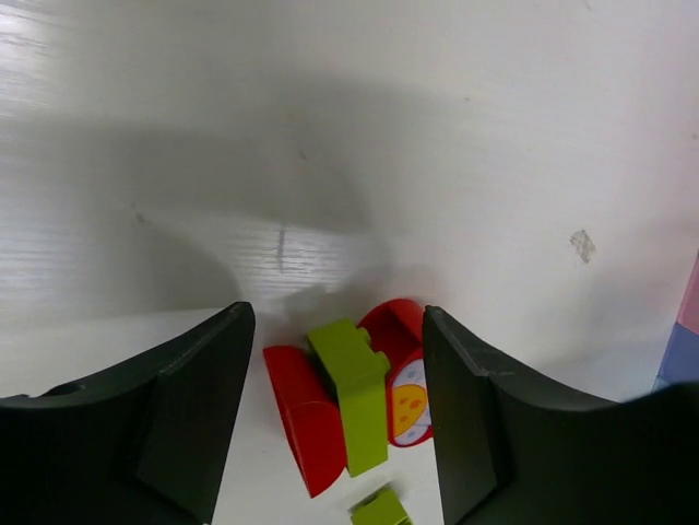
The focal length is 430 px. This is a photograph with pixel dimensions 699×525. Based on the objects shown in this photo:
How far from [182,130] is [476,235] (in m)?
0.128

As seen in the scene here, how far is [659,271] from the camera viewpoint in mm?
292

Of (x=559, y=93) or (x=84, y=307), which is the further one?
(x=559, y=93)

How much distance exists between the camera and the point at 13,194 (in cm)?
10.8

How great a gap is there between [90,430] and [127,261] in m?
0.078

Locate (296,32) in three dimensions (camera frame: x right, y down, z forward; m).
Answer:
(-0.015, -0.065, 0.118)

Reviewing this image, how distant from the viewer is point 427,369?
5.43 inches

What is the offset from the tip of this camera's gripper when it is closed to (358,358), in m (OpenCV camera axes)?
(0.010, 0.018, 0.014)

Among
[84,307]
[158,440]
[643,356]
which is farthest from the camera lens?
[643,356]

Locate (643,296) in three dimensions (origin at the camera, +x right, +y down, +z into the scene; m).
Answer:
(0.208, 0.021, 0.300)

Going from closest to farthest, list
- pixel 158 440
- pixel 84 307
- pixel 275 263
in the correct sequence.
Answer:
pixel 158 440 → pixel 84 307 → pixel 275 263

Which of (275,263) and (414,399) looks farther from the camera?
(414,399)

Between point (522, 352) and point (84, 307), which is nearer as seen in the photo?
point (84, 307)

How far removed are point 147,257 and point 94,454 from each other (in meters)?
0.079

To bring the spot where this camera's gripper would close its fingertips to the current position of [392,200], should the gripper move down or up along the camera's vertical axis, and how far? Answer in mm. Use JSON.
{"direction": "up", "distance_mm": 41}

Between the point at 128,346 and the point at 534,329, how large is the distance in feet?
0.710

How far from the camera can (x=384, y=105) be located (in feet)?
0.462

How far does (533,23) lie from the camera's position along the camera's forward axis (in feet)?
0.492

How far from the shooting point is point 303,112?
5.11 inches

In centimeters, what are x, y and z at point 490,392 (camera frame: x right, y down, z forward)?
(2.5, 2.2, 7.6)

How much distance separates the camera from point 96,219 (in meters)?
0.119

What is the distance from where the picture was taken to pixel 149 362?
0.092 metres

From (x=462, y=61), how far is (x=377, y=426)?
0.141 m

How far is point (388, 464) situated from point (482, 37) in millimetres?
228

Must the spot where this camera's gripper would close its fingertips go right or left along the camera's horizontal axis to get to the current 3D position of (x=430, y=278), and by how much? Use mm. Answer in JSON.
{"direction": "right", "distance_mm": 42}

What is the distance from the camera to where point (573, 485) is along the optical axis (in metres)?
0.052

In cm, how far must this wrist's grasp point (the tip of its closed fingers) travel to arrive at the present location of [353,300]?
2.9
